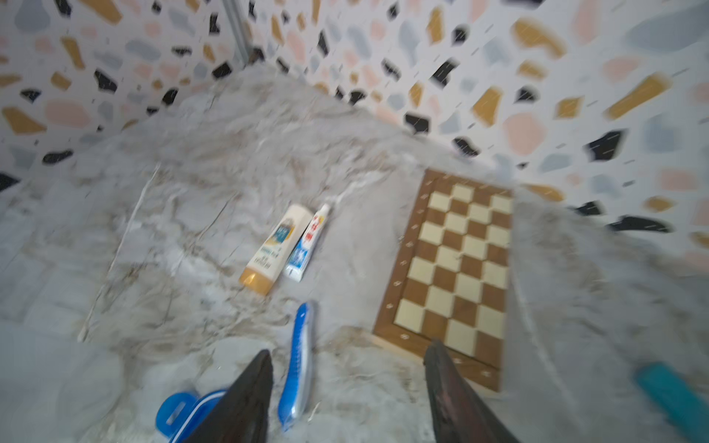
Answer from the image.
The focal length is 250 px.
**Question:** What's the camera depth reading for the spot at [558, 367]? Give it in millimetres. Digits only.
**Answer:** 250

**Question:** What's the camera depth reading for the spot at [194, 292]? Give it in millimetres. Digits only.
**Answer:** 315

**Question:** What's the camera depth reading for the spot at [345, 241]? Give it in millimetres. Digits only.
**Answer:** 345

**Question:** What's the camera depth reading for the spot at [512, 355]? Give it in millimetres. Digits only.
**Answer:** 258

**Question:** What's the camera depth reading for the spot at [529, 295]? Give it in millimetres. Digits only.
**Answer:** 291

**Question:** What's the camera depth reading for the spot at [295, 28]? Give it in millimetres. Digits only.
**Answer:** 536

